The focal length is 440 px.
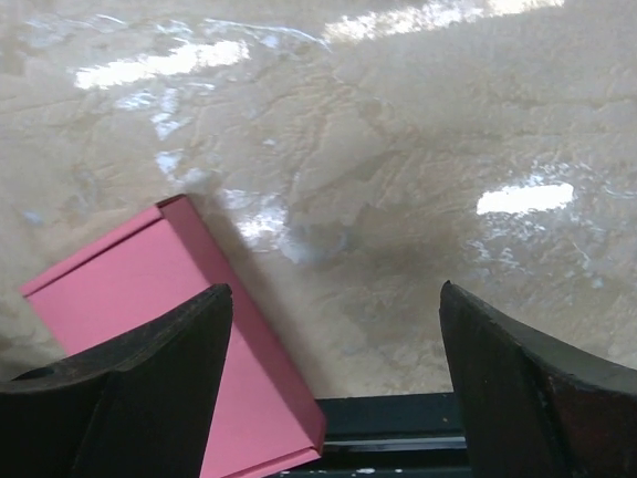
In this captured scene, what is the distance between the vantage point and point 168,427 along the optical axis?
0.093 metres

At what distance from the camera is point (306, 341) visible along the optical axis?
204 millimetres

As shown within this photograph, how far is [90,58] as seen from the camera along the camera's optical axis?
0.597ft

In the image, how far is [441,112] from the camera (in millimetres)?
164

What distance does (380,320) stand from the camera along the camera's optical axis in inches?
7.65

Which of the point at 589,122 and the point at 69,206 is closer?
the point at 589,122

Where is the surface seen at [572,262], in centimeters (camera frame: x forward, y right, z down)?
(17.2, 10.3, 1.0)

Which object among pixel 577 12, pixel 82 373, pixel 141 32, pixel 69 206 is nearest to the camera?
pixel 82 373

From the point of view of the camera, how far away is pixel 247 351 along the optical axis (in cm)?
18.2

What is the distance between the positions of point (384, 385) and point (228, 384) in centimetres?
7.2

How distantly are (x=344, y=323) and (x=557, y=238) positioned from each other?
3.82 inches

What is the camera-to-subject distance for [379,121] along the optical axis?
6.65 inches

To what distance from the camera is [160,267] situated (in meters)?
0.178

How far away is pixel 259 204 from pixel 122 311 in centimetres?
7.4

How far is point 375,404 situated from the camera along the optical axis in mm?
209

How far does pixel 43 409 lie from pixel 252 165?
0.139 metres

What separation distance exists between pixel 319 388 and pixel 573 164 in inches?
5.87

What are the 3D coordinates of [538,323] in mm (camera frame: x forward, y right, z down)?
(182, 94, 36)

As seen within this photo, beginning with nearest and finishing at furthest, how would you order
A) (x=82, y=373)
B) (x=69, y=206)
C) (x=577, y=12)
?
(x=82, y=373) < (x=577, y=12) < (x=69, y=206)

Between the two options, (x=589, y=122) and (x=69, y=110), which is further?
(x=69, y=110)

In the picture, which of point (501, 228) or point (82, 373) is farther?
point (501, 228)

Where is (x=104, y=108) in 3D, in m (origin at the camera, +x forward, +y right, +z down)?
(0.188, -0.091, -0.055)
